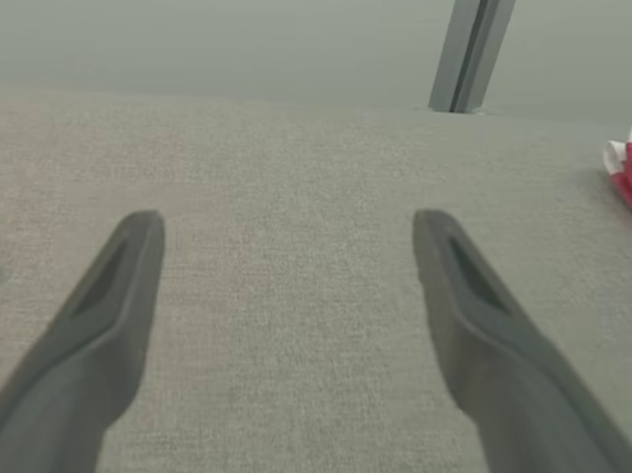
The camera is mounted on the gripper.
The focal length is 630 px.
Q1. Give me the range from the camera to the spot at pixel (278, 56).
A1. 67.3 centimetres.

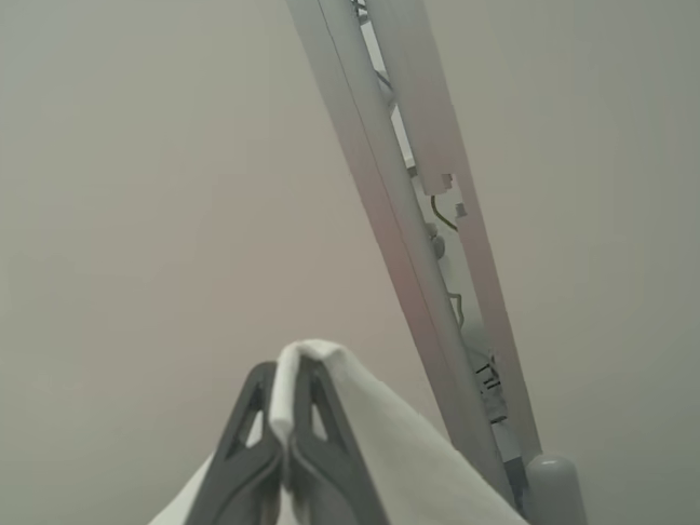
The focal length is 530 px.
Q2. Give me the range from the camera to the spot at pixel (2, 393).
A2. 50.6 centimetres.

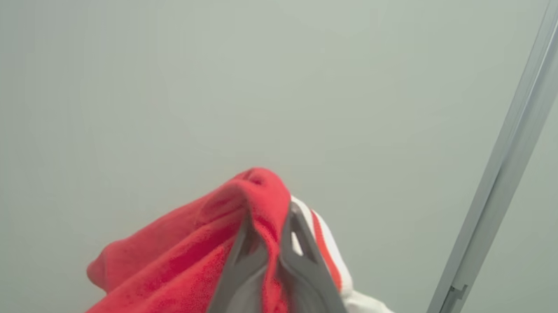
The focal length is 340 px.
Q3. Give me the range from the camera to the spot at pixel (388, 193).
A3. 62.0 centimetres.

